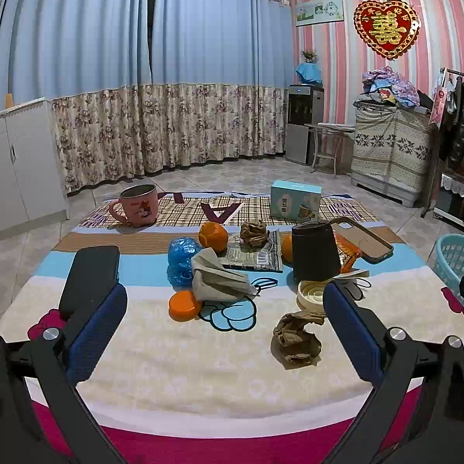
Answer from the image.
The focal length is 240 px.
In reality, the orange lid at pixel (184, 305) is 0.04 metres wide.
